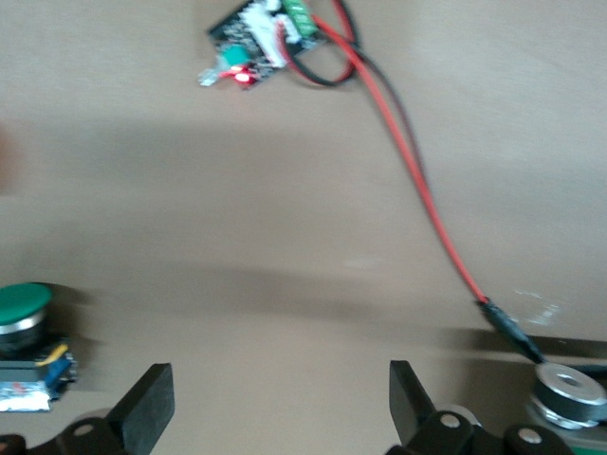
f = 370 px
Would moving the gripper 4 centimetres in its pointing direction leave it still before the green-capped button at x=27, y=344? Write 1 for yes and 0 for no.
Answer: 1
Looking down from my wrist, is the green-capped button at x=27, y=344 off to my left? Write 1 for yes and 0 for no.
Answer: 1
